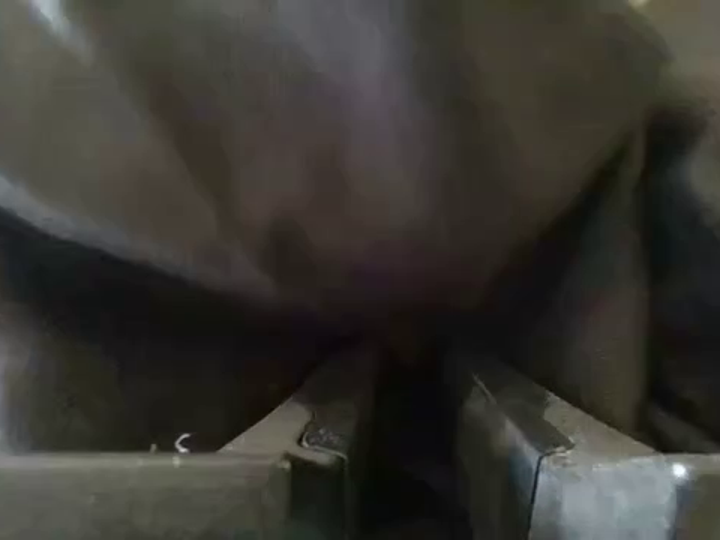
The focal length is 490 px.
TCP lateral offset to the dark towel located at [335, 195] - left 0.016 meters
